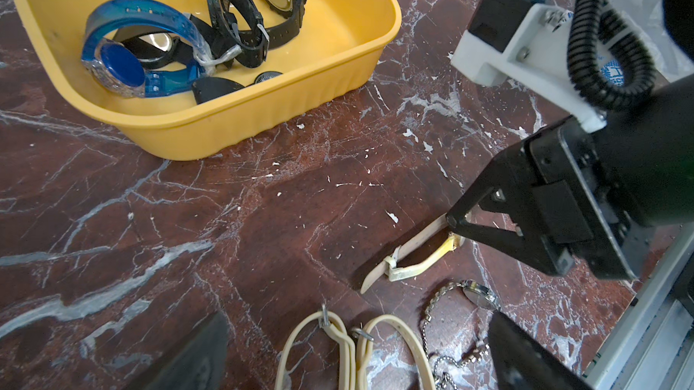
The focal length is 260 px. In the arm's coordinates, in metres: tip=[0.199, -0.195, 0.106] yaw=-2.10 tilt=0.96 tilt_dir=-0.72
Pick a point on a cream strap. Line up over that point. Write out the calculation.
Cream strap: pixel (365, 346)
Spot straight below the gripper: (327, 324)
Gap right in the picture ≈ 0.026 m
Gap up in the picture ≈ -0.013 m
Picture right, in the arm's axes = (cos(yaw), sin(yaw)) = (cos(-2.10), sin(-2.10)) = (-0.505, -0.863)
Picture up, in the arm's axes = (-sin(yaw), cos(yaw)) = (0.863, -0.505)
Move = gap right * picture right + gap up * picture up = 0.026 * (-0.505, -0.863) + (-0.013) * (0.863, -0.505) = (-0.024, -0.016) m
Goal = tip + move = (0.199, -0.195) + (-0.024, -0.016) = (0.175, -0.211) m
Distance to move = sqrt((-0.024)^2 + (-0.016)^2) = 0.029 m
Lined up to begin with (within 0.02 m)? 0.029 >= 0.02, so no
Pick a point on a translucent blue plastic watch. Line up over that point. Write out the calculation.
Translucent blue plastic watch: pixel (112, 63)
Spot straight below the gripper: (327, 324)
Gap right in the picture ≈ -0.163 m
Gap up in the picture ≈ 0.156 m
Picture right, in the arm's axes = (cos(yaw), sin(yaw)) = (cos(-2.10), sin(-2.10)) = (-0.505, -0.863)
Picture up, in the arm's axes = (-sin(yaw), cos(yaw)) = (0.863, -0.505)
Move = gap right * picture right + gap up * picture up = -0.163 * (-0.505, -0.863) + 0.156 * (0.863, -0.505) = (0.217, 0.062) m
Goal = tip + move = (0.199, -0.195) + (0.217, 0.062) = (0.416, -0.133) m
Distance to move = sqrt(0.217^2 + 0.062^2) = 0.226 m
Lined up to begin with (within 0.02 m)? 0.226 >= 0.02, so no
